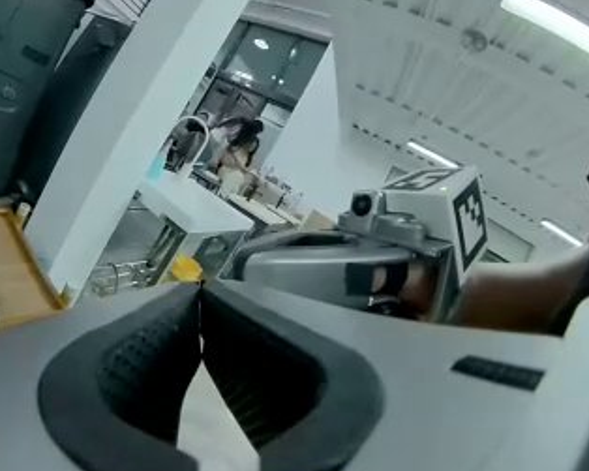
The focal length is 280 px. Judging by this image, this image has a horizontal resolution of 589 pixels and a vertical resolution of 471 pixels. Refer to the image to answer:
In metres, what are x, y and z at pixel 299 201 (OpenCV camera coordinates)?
(0.105, -0.664, 5.808)

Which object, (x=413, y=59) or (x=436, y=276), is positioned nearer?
(x=436, y=276)

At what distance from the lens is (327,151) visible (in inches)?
225.53

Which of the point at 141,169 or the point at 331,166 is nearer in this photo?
the point at 141,169

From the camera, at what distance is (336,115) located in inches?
221.15

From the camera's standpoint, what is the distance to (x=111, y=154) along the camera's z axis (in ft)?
2.320

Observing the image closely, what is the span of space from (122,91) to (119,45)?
0.421 m

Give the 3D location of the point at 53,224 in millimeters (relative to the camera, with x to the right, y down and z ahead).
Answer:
(-798, 13, 745)

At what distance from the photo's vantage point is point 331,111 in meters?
5.640

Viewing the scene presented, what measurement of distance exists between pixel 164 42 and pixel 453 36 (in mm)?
2561

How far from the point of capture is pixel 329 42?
18.151ft

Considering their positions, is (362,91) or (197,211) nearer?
(197,211)

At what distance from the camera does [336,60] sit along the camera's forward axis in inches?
124.91

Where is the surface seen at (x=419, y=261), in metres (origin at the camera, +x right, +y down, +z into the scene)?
(0.080, 0.019, 0.191)

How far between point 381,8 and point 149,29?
92.42 inches

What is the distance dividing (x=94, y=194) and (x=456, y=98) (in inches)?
145.95

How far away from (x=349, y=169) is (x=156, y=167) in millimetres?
5082

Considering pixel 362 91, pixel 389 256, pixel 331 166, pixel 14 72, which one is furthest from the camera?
pixel 331 166

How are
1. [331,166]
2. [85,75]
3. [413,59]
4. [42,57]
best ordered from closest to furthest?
[42,57] < [85,75] < [413,59] < [331,166]

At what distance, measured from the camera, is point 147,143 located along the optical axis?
2.673ft

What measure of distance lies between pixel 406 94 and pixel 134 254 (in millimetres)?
3691

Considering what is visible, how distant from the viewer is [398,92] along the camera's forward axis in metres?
3.513

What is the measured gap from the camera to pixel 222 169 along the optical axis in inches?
130.19
